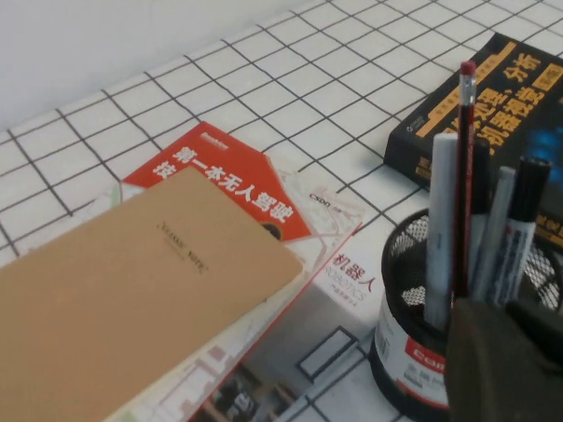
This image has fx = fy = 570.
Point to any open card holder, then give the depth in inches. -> I can't spot any open card holder.
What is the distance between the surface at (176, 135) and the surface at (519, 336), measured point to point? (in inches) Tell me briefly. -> ~18.9 inches
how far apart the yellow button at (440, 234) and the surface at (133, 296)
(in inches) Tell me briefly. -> There isn't a yellow button in this view.
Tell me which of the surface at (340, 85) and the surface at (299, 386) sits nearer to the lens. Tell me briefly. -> The surface at (299, 386) is in front.
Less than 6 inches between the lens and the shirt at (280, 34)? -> I can't tell, because I don't see any shirt.
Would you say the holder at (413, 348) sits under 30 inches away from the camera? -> yes
